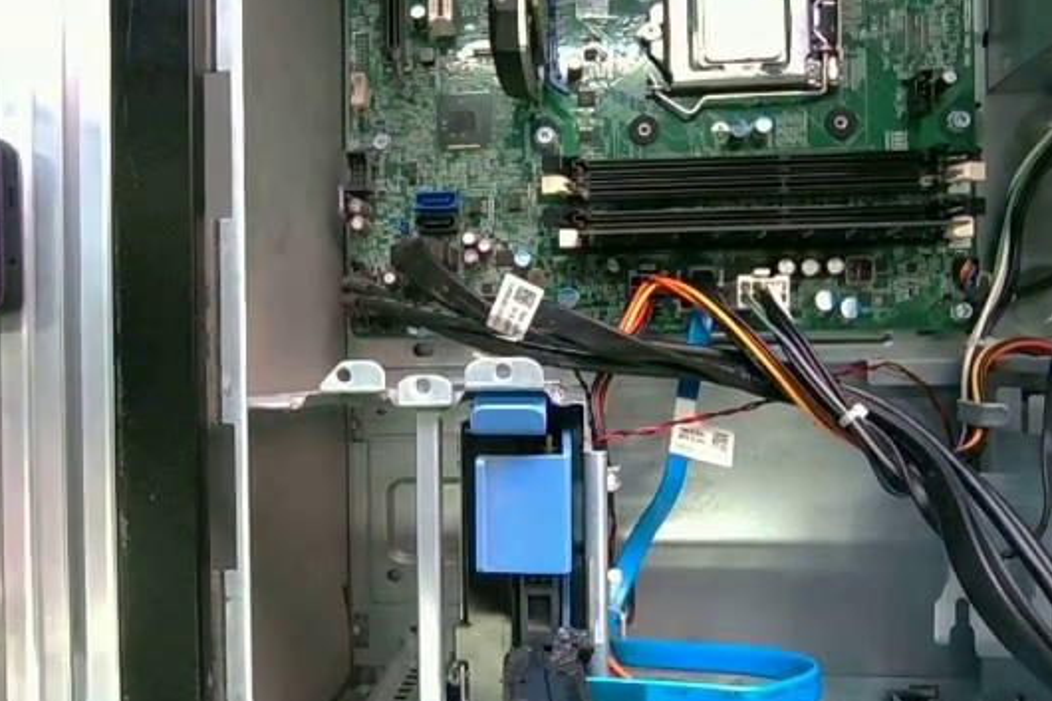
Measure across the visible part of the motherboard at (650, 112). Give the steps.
Physical span ≈ 24.3 cm
Opposite edges: (350, 112), (977, 112)
Span in the image = 977 - 350 = 627 px
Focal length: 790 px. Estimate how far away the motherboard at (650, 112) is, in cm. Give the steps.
Depth = focal length · physical span / span in the image = 790 · 24.3 / 627 = 30.6 cm
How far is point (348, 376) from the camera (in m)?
0.179
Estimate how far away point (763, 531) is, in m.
0.323
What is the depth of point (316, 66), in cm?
28.5
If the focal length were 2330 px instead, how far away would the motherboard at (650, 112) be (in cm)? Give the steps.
Depth = focal length · physical span / span in the image = 2330 · 24.3 / 627 = 90.3 cm
